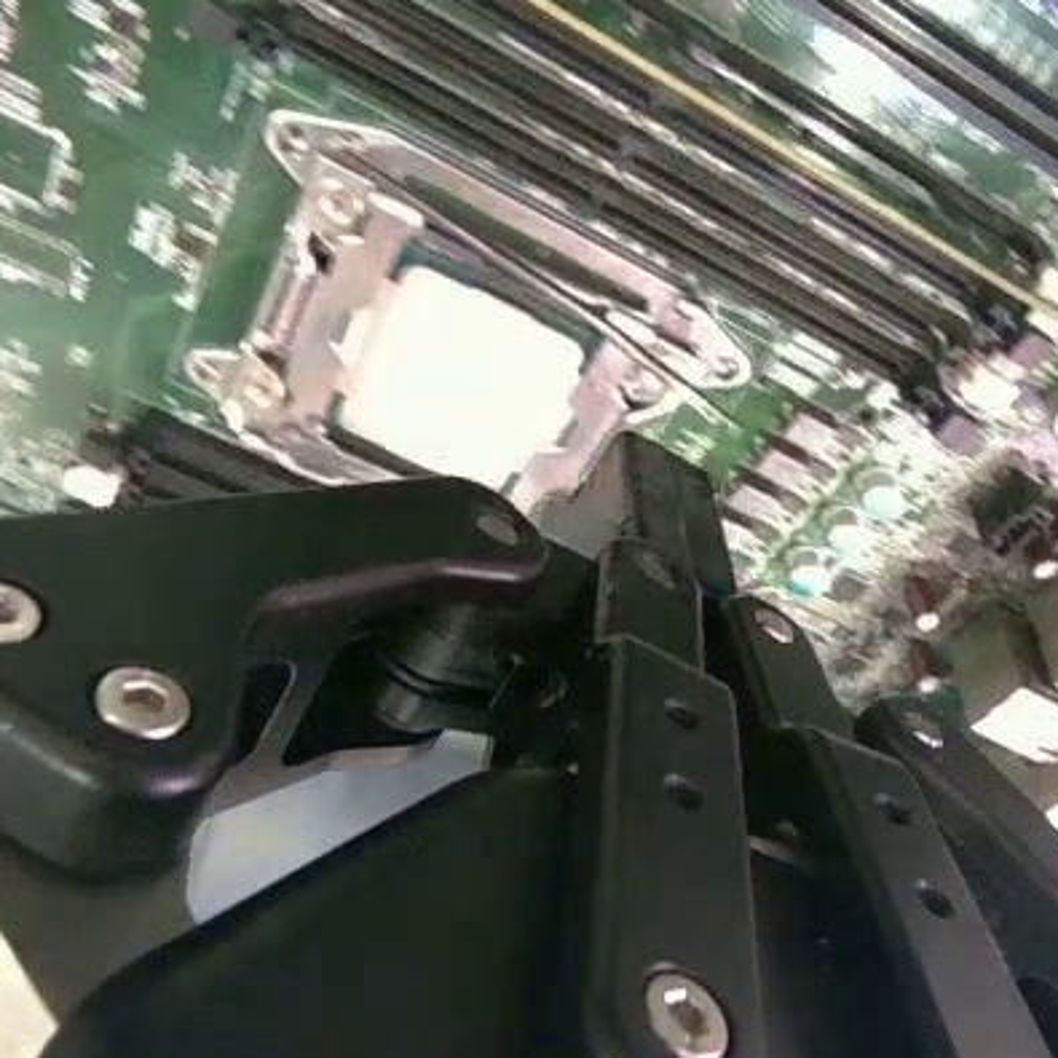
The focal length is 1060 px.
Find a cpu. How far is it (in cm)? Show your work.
Position in the image: (459, 370)
Edge pixels: (361, 332), (558, 431)
Apparent size = √((558 − 361)² + (431 − 332)²) = 220 px
Physical size ≈ 4.5 cm
Distance from the camera = focal length × physical size ÷ apparent size = 1060 × 4.5 ÷ 220 = 21.7 cm
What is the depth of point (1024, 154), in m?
0.180
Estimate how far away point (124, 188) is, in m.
0.203
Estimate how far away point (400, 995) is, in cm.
6.4
